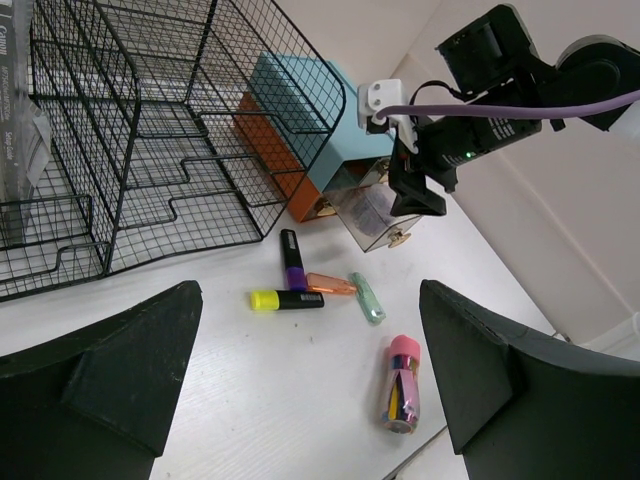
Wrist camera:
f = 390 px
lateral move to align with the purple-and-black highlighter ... Left 3 cm.
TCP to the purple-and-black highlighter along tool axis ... 22 cm.
